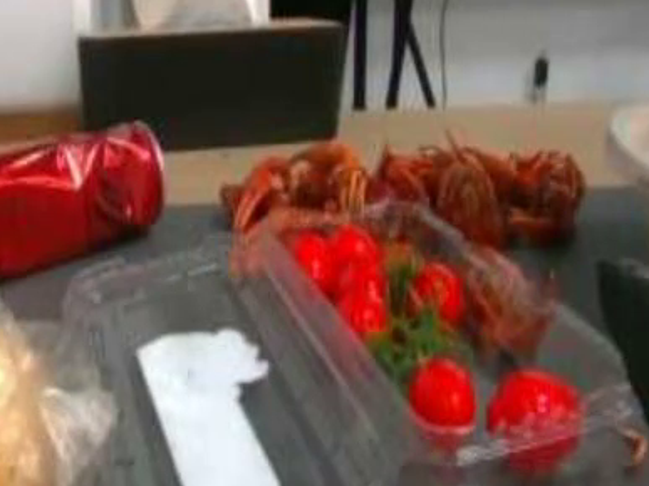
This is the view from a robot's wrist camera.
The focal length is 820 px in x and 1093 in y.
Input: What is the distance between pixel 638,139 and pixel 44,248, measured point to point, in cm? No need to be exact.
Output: 33
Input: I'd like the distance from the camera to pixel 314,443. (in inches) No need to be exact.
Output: 13
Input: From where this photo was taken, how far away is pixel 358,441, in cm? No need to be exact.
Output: 32
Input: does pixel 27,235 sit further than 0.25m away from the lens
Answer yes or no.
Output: yes
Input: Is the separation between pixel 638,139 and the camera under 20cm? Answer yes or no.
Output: no
